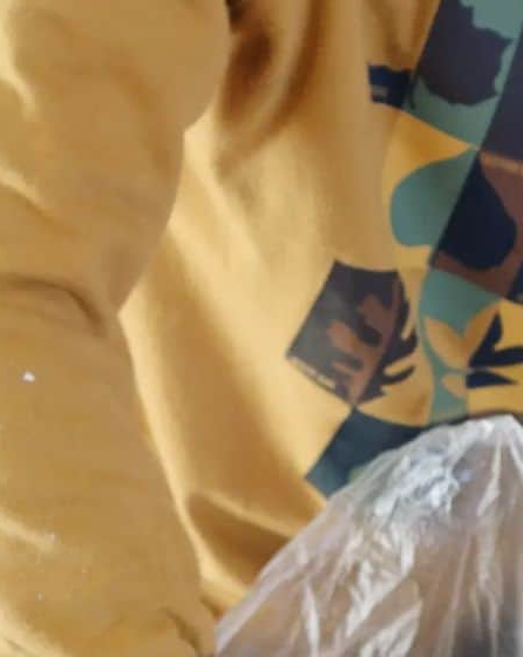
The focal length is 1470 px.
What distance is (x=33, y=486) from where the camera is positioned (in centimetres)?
33

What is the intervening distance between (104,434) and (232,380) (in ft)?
0.66

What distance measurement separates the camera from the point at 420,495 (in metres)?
0.50

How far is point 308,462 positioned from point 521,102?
156mm

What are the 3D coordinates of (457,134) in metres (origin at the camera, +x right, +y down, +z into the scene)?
(0.07, -0.06, 0.49)

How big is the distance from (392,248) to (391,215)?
12mm

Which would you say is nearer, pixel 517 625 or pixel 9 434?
pixel 9 434

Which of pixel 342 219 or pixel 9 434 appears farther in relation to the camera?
pixel 342 219

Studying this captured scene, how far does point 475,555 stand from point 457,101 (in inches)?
6.2

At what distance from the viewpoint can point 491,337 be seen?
546 millimetres

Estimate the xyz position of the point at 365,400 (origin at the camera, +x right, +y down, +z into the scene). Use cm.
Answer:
(4, 3, 53)

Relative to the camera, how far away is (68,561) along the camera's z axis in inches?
13.0

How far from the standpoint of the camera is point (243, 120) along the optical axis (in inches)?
18.2

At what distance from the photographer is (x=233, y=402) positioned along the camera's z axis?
553 mm

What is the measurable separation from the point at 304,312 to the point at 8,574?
0.19 meters

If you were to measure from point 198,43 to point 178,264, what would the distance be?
16 cm

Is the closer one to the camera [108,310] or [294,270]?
[108,310]

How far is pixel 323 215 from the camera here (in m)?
0.47

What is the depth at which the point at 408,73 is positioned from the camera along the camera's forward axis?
47 centimetres

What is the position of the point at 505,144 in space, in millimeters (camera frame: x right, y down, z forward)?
(82, -62, 489)

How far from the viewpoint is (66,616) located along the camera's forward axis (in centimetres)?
33
